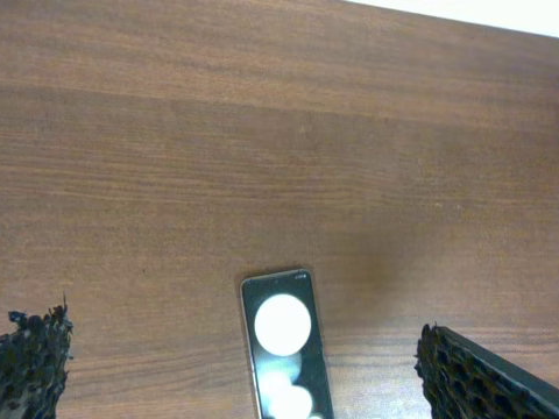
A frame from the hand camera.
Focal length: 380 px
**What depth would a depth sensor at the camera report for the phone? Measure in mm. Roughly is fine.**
363

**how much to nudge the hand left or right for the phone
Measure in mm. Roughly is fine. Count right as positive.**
+34

